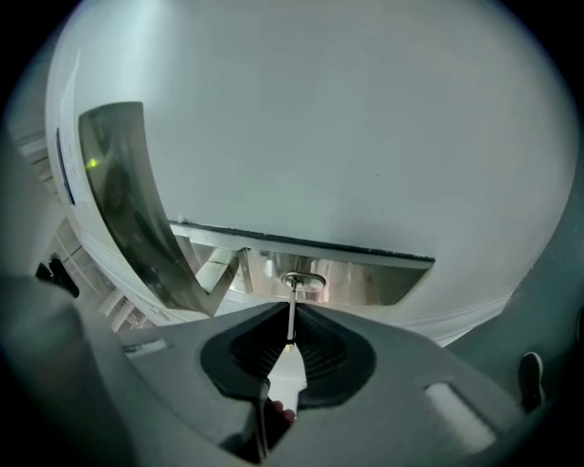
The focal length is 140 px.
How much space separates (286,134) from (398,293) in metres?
0.17

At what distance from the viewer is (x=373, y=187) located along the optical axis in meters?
0.07

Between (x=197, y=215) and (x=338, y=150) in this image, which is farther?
(x=197, y=215)

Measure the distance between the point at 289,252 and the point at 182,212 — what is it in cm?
9.8

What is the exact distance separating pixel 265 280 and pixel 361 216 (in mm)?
94

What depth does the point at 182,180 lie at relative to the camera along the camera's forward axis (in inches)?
3.28

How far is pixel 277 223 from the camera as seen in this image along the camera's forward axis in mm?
95

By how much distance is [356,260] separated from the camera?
9.6 centimetres

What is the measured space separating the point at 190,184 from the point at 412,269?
0.638 ft

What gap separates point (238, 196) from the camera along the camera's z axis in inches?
3.40

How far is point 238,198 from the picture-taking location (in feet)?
0.29

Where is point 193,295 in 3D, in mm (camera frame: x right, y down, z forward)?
(-59, 38, 68)

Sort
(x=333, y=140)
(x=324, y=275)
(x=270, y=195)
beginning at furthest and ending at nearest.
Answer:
(x=324, y=275), (x=270, y=195), (x=333, y=140)

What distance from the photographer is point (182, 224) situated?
0.10m

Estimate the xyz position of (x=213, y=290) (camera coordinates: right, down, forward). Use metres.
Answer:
(-0.066, 0.048, 0.100)

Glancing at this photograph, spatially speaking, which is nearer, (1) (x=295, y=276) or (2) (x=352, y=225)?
(2) (x=352, y=225)

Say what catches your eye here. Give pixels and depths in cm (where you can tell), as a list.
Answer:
- key (293, 295)
- lock (306, 279): 11.1 cm

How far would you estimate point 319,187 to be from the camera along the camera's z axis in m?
0.08
